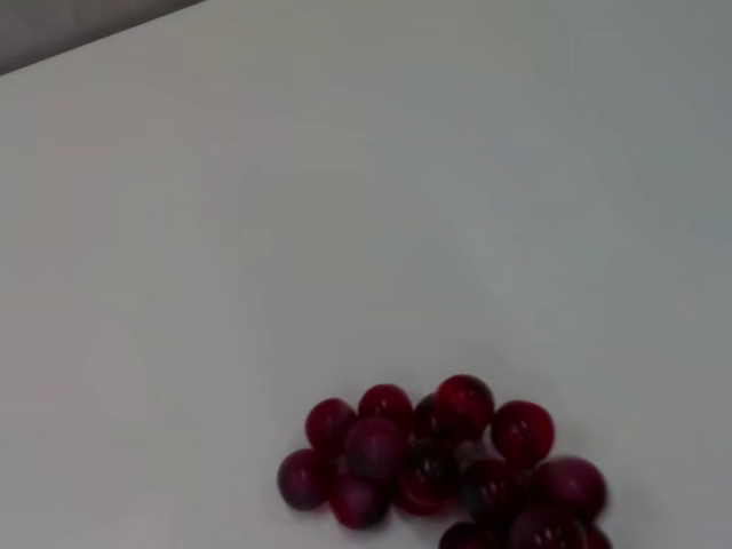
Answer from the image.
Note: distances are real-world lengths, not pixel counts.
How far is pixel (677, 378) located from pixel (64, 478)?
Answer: Straight line: 226 millimeters.
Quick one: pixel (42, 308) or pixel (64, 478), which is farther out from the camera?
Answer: Pixel (42, 308), I'd say.
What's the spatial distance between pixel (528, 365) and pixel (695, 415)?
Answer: About 57 millimeters.
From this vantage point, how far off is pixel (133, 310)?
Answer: Maybe 305 millimeters.
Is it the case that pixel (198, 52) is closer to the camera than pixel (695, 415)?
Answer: No.
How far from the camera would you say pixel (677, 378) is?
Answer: 246 millimeters.
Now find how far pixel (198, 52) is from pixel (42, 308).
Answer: That's roughly 175 millimeters.
